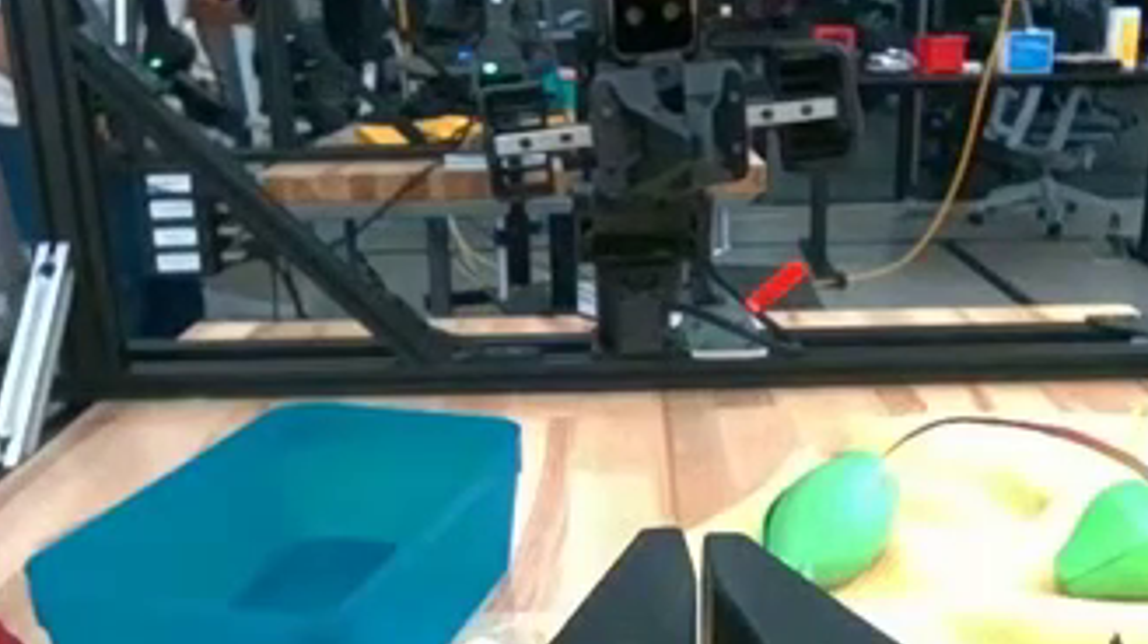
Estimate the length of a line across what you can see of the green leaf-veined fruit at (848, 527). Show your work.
Physical span ≈ 4.8 cm
Edge pixels: (798, 478), (878, 557)
Apparent span = sqrt((878 - 798)^2 + (557 - 478)^2) = 112 px
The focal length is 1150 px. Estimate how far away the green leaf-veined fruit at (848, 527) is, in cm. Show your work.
Depth = focal length * physical span / apparent span = 1150 * 4.8 / 112 = 49.3 cm
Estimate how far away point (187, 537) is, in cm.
47.1
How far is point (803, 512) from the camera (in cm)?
48.7
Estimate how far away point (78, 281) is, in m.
0.726
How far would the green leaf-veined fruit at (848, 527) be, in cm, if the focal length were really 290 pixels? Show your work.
Depth = focal length * physical span / apparent span = 290 * 4.8 / 112 = 12.4 cm
